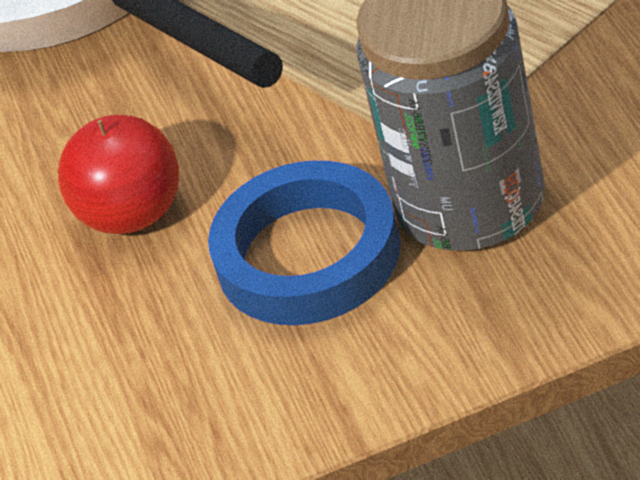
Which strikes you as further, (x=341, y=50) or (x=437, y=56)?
(x=341, y=50)

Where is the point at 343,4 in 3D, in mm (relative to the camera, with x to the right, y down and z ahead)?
(15, -151, 1428)

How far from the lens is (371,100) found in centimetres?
120.4

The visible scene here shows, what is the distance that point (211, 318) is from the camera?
1.26m

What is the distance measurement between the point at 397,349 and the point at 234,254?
112 mm

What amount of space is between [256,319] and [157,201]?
0.10 metres

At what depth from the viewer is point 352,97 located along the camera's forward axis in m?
1.36

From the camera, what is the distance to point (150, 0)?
1386mm

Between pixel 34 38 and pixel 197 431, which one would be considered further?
pixel 34 38

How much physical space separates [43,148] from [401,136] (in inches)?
11.38

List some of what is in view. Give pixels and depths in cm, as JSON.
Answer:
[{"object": "jar", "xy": [452, 118], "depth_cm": 118.0}]

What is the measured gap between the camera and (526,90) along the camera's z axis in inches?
47.78

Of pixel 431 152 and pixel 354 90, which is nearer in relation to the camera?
pixel 431 152

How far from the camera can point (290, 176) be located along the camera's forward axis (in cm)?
129.5

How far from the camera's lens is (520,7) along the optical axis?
1.39 m

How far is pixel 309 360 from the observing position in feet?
4.02

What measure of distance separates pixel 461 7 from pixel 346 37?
0.23m

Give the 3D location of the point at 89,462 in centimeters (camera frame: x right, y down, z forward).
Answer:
(-12.5, 12.0, 120.4)
